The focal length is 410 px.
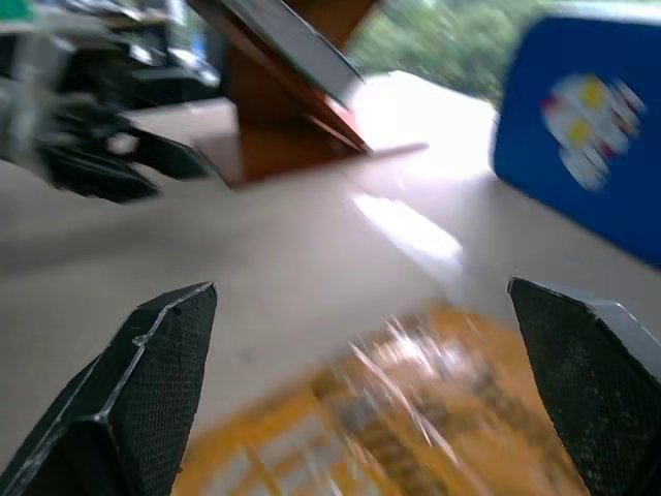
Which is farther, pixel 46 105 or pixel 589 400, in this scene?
pixel 46 105

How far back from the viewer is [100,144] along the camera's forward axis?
0.950 ft

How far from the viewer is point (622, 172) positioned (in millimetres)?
343

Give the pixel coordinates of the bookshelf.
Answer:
[290,115]

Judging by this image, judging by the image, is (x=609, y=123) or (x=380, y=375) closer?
(x=380, y=375)

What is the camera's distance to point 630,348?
2.51 inches

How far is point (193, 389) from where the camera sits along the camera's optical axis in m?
0.086

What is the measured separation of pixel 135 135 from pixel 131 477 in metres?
0.308

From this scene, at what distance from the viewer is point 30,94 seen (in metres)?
0.268

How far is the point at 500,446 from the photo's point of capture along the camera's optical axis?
0.197 metres

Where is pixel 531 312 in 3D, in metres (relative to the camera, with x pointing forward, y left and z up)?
(0.092, -0.047, -0.015)

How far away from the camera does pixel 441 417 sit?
211mm

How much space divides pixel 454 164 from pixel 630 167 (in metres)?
0.199

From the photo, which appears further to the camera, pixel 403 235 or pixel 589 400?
pixel 403 235

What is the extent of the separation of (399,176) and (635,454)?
1.426 feet

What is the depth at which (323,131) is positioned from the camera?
56.6 centimetres

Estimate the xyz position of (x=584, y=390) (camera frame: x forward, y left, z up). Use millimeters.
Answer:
(73, -47, -26)

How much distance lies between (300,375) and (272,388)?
0.058 feet
